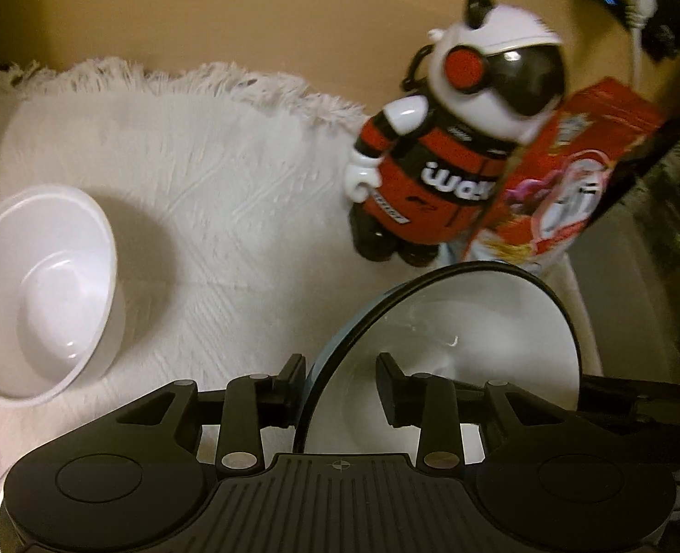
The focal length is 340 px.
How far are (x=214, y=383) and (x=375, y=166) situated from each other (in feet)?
0.632

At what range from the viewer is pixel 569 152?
19.3cm

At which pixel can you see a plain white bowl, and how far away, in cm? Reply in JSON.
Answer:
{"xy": [50, 292], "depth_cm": 20.9}

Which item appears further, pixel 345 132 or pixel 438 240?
pixel 345 132

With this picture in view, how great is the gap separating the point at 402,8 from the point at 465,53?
0.381 feet

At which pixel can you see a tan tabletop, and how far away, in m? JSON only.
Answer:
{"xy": [247, 20], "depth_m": 0.214}

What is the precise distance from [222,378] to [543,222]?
0.885 ft

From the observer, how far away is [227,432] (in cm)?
6.9

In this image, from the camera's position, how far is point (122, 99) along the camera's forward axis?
221 millimetres

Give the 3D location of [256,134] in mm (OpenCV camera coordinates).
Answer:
(-72, -122, 274)

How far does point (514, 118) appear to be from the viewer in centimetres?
16.6

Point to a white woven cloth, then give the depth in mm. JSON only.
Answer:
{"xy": [229, 195], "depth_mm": 273}

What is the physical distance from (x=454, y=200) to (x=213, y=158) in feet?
0.634

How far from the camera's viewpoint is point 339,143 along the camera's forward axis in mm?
311

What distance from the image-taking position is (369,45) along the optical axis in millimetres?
244

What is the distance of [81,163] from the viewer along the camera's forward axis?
21.5 cm

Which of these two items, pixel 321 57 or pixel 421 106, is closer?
pixel 421 106

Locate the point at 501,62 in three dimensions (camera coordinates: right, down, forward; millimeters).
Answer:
(87, -115, 143)

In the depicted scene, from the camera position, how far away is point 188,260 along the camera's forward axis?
0.850ft

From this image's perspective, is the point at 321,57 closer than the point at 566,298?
Yes
